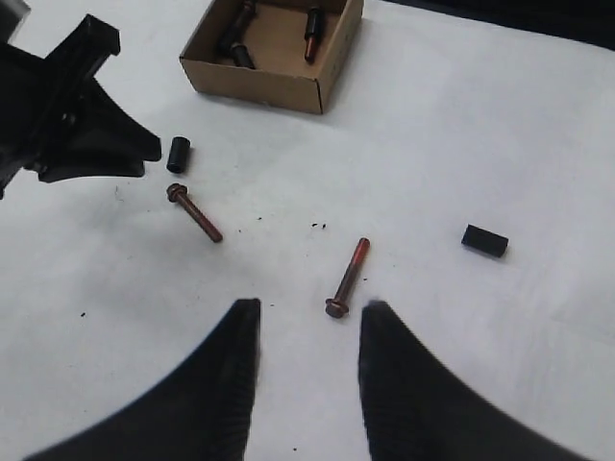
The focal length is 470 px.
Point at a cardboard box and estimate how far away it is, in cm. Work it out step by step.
Position in the image: (258, 85)
Opposite edges: (192, 33), (346, 58)
Apparent span = √((346 - 192)² + (58 - 33)²) = 156 px
Physical span ≈ 16.4 cm
Distance = focal length × physical span / apparent span = 470 × 16.4 / 156 = 49.4 cm
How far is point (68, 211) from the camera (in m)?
0.468
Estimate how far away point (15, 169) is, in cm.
30.9
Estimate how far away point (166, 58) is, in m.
0.553
